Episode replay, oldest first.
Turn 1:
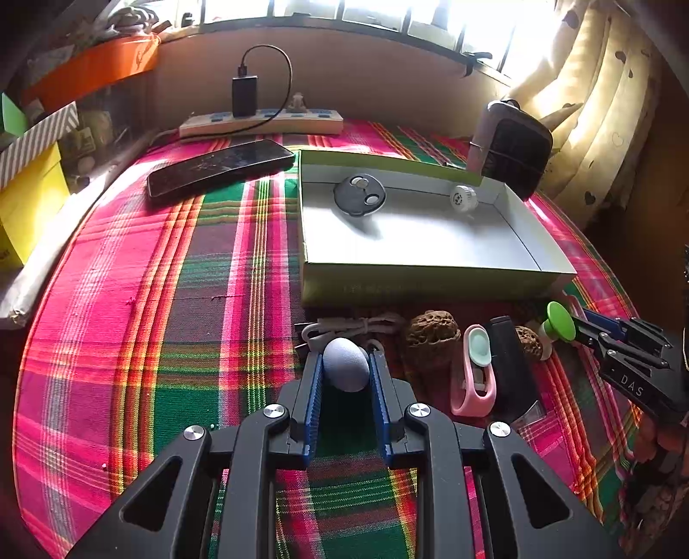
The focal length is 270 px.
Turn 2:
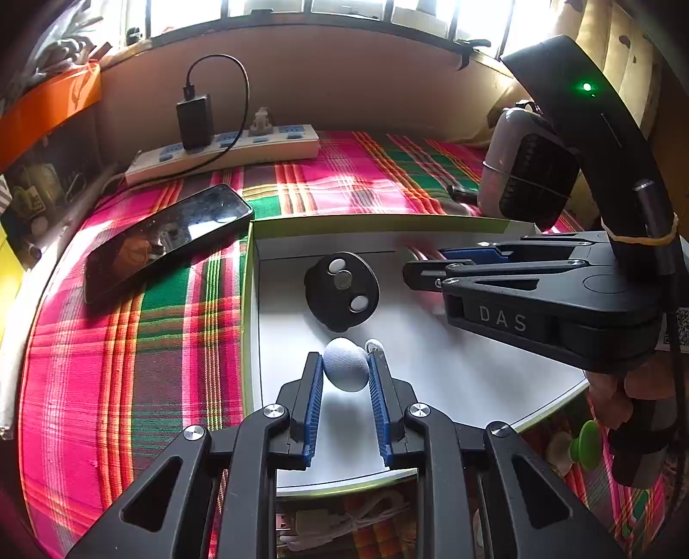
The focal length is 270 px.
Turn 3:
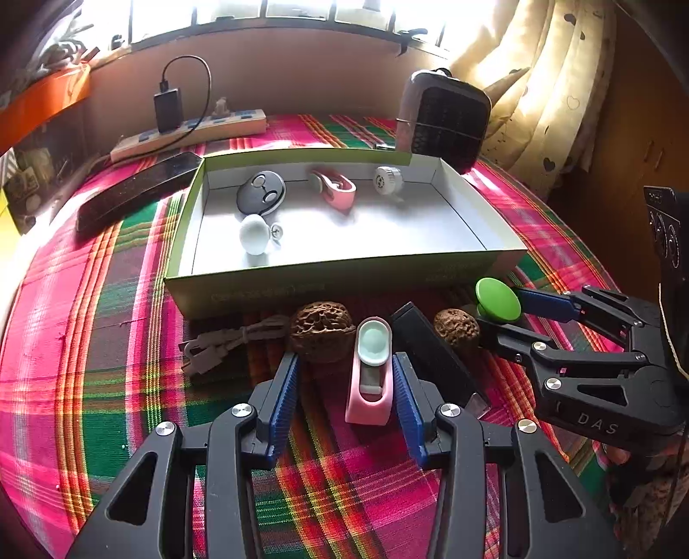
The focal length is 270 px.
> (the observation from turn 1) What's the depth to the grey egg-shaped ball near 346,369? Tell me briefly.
About 0.109 m from the camera.
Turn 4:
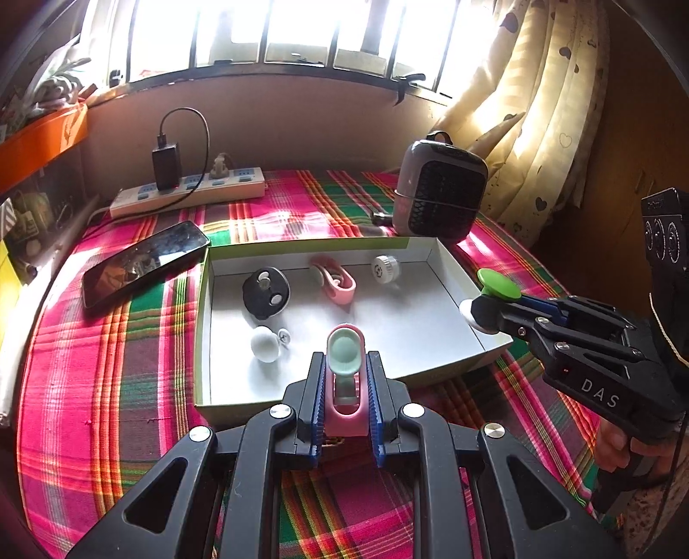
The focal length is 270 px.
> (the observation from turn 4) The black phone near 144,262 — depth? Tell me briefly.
I'd say 0.218 m.
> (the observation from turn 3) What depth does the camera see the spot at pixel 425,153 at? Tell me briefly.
Its depth is about 0.282 m.
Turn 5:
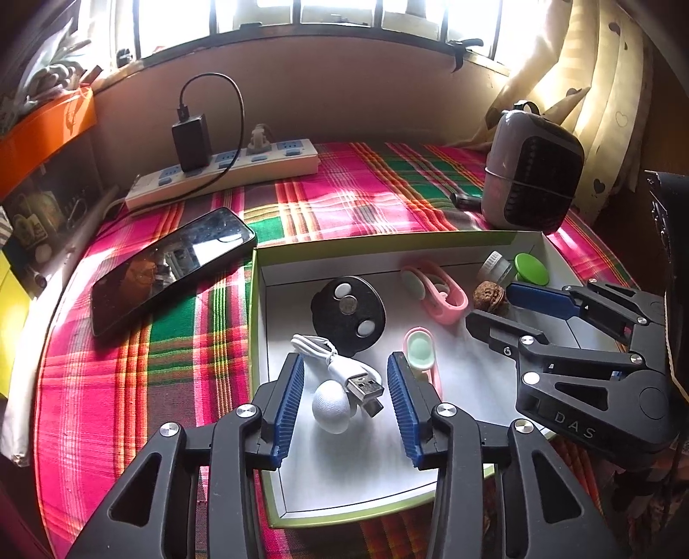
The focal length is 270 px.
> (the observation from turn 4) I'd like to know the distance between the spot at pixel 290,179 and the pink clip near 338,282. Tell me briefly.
Estimated: 0.295 m.
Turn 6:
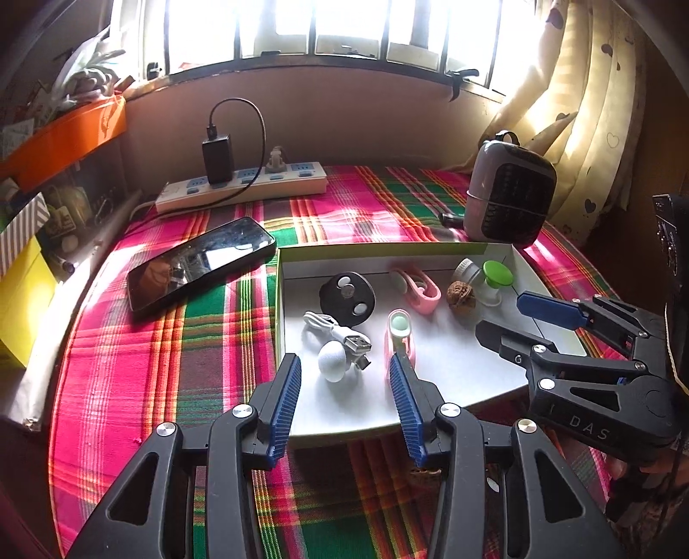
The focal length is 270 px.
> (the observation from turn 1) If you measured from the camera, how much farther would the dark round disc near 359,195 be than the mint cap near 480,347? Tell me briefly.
The gap is 0.080 m.
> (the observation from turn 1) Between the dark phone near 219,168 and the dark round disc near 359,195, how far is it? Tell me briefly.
Close to 0.146 m.
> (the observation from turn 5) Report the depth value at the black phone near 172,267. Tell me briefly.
0.176 m or so.
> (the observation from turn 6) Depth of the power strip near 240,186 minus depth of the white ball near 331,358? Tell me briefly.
Roughly 0.166 m farther from the camera.
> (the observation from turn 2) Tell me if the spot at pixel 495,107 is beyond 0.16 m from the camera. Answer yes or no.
Yes
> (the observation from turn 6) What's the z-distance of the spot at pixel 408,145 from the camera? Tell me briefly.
I'd say 0.490 m.
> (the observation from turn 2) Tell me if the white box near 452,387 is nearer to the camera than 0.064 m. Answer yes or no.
No
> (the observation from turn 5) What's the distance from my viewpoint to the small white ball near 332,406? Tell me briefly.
That's 0.107 m.
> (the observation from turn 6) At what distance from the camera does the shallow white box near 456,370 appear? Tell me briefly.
I'd estimate 0.180 m.
